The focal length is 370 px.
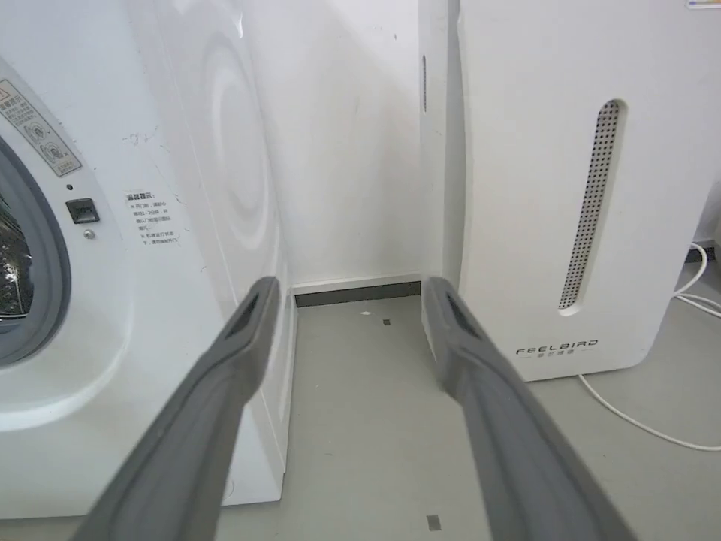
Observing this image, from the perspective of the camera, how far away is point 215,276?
0.353m

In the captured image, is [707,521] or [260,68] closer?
[707,521]

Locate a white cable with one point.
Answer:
[710, 448]

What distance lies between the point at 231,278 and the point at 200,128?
15.8cm

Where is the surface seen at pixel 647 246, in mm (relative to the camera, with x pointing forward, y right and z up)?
(542, 414, 35)

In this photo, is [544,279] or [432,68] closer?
[432,68]

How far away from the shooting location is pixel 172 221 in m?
0.306

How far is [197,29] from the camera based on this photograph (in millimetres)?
373

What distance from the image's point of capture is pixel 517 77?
1.370 ft

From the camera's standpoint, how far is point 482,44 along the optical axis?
1.317ft

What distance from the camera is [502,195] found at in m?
0.487

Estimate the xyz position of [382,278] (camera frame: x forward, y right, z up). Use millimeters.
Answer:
(960, 56, -20)

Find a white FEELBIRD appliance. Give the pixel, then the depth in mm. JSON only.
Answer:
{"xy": [542, 187], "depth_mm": 483}

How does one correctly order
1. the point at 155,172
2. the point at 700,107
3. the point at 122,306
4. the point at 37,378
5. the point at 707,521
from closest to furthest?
the point at 155,172 → the point at 122,306 → the point at 37,378 → the point at 700,107 → the point at 707,521

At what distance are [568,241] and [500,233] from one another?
0.337 feet

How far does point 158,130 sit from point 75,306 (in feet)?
0.714

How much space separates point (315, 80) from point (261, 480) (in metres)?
0.707

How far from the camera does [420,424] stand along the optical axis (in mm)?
658

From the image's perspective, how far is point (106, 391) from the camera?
1.282 ft

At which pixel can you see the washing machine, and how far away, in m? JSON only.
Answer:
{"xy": [167, 263], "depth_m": 0.324}
